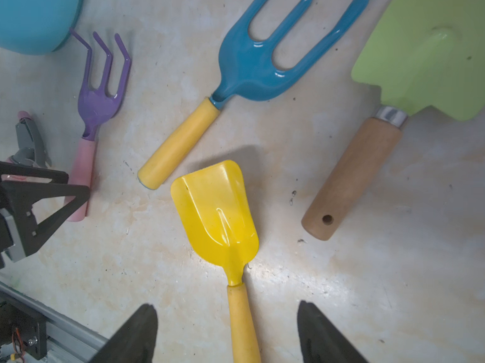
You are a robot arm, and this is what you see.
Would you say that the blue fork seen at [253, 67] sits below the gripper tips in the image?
No.
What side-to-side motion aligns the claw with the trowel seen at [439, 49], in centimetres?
About 12.0 cm right.
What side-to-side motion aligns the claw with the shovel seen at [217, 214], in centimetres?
About 1.0 cm left.
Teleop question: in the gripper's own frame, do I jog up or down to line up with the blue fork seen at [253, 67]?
Move the gripper up.
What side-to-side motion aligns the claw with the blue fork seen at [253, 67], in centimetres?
About 1.9 cm right.
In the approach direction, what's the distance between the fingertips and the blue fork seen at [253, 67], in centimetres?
That'd be 12.7 cm.
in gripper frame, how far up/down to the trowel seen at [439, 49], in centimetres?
Move 9.9 cm up.
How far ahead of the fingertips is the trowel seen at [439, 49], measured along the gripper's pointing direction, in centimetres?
Roughly 7.8 cm ahead of the tips.
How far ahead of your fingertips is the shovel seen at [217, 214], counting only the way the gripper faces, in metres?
0.094 m forward.
